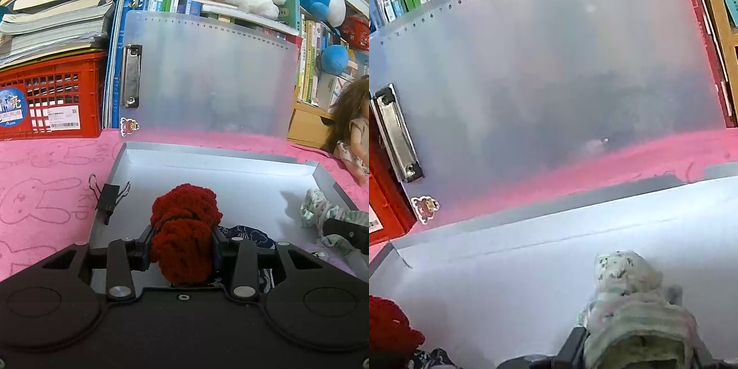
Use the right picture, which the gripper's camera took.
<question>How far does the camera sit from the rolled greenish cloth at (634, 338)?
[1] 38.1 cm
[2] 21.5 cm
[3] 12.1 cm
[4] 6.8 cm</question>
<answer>3</answer>
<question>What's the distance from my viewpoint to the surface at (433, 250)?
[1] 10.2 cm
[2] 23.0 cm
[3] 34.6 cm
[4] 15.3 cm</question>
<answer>3</answer>
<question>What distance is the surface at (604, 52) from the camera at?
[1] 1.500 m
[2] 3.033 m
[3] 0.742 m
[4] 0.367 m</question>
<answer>4</answer>
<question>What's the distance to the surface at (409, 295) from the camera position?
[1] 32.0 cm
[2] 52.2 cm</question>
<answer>1</answer>
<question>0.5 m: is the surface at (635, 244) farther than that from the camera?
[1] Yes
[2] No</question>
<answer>2</answer>
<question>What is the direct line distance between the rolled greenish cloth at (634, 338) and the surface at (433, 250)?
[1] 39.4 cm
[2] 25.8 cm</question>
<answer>2</answer>
